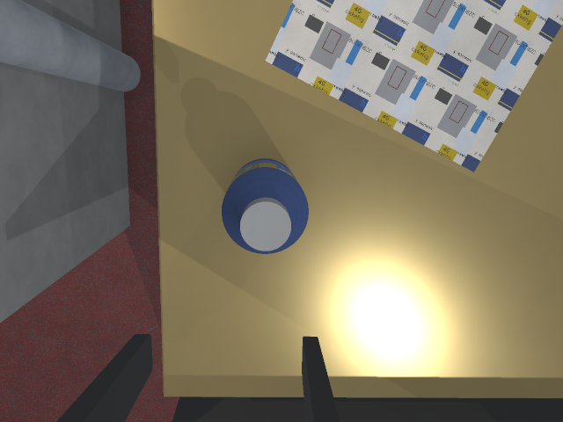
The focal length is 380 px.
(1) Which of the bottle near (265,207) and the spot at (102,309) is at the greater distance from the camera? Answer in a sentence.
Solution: Of the bottle near (265,207) and the spot at (102,309), the one with the larger depth is the spot at (102,309).
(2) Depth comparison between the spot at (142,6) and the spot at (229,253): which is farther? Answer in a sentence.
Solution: Checking the spot at (142,6) against the spot at (229,253), the farther from the camera turns out to be the spot at (142,6).
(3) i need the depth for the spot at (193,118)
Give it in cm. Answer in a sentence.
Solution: The range from the camera to the spot at (193,118) is 31.9 centimeters.
